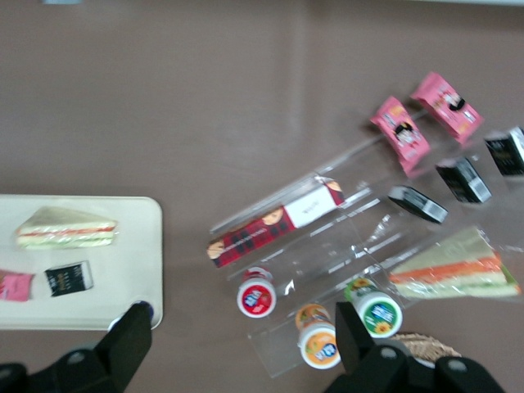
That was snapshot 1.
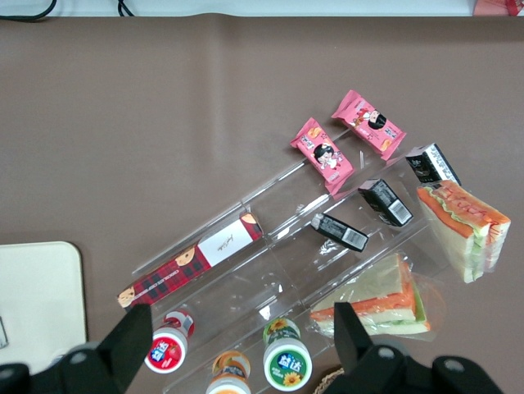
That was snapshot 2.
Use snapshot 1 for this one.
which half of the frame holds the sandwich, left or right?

Left.

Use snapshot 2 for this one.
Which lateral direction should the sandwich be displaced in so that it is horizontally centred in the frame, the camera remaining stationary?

Left.

